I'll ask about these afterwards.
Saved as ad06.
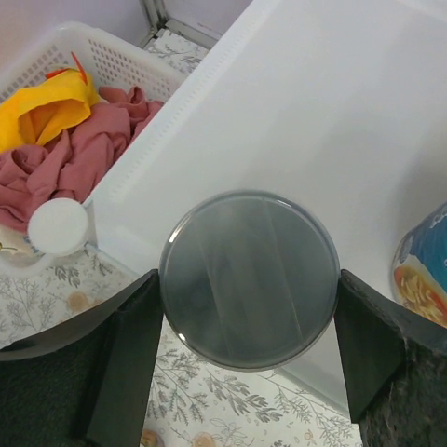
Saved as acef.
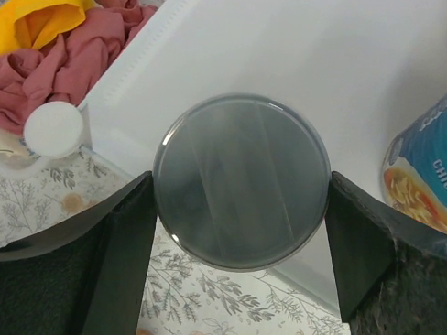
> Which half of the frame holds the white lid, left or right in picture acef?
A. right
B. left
B. left
